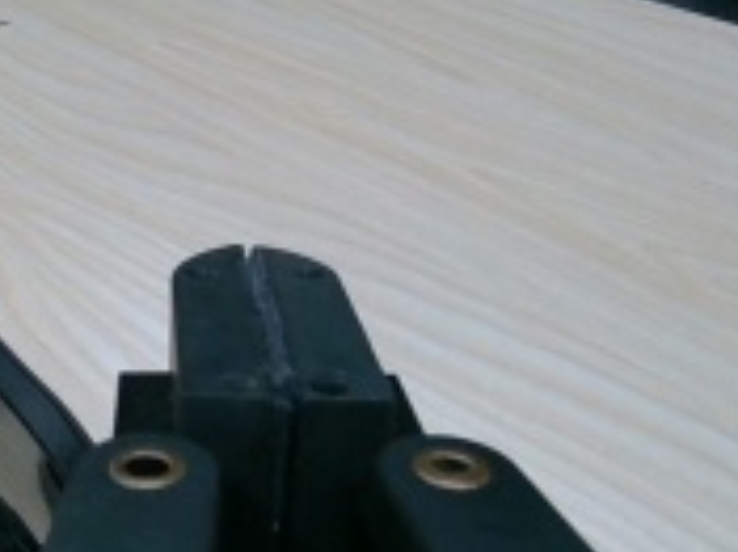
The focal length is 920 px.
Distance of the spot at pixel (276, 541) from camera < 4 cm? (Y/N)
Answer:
N
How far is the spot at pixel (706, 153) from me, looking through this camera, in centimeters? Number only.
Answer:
40.8
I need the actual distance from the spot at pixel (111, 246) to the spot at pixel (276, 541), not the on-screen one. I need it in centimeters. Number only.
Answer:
28.7
